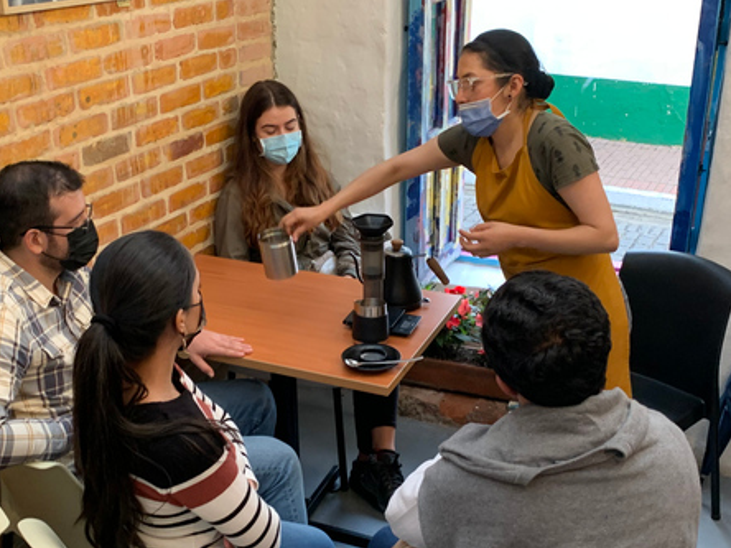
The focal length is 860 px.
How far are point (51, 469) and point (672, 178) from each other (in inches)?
216

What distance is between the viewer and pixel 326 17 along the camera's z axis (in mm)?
3291

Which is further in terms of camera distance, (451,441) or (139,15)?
(139,15)

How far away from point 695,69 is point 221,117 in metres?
1.67

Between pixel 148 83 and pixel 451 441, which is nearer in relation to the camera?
pixel 451 441

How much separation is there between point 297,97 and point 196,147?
1.87ft

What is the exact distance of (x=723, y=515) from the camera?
2.95 m

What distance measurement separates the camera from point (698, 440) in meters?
3.20

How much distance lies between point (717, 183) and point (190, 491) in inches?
84.8

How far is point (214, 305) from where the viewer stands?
8.57ft

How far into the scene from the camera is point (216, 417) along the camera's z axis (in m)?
1.79

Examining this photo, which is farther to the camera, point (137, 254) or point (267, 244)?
point (267, 244)

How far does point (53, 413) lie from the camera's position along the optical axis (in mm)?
2108

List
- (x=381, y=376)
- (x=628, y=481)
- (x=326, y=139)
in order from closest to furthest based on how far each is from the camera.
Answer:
(x=628, y=481)
(x=381, y=376)
(x=326, y=139)

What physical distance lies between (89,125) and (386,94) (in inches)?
48.0

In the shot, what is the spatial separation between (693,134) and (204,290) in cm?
177

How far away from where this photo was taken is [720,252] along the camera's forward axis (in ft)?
9.74

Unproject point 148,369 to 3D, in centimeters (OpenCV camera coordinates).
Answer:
(-39, 17, 155)

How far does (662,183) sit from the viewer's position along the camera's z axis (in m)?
6.25

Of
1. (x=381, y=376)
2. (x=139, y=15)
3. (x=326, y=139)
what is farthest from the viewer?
(x=326, y=139)

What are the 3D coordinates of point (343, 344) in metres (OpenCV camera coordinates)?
(-0.06, 0.19, 2.35)

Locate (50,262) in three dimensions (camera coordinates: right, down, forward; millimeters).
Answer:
(-776, -28, 2081)

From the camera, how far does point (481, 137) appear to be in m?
2.38
